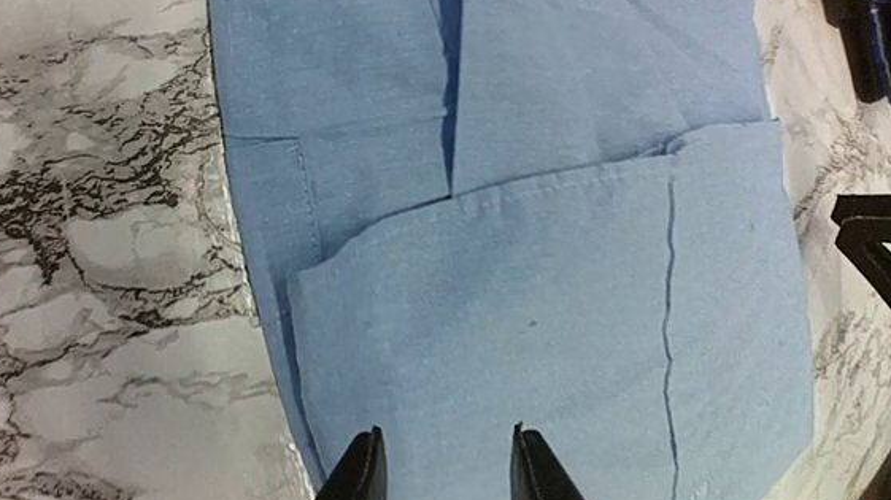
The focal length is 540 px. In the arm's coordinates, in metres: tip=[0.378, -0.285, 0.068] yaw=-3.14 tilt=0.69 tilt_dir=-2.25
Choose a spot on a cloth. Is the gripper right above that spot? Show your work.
Cloth: at (513, 207)
Where the gripper would land: (357, 382)
Error right in the picture: about 0.050 m
Error up in the picture: about 0.050 m
Picture right, in the arm's axes = (cos(yaw), sin(yaw)) = (cos(-3.14), sin(-3.14)) = (-1.000, -0.002)
Picture up, in the arm's axes = (-sin(yaw), cos(yaw)) = (0.002, -1.000)
Move = error right * picture right + error up * picture up = 0.050 * (-1.000, -0.002) + 0.050 * (0.002, -1.000) = (-0.050, -0.050) m
Goal = tip + move = (0.378, -0.285) + (-0.050, -0.050) = (0.328, -0.335) m
Distance to move = sqrt((-0.050)^2 + (-0.050)^2) = 0.071 m
Lined up (within 0.02 m)? 0.071 >= 0.02, so no
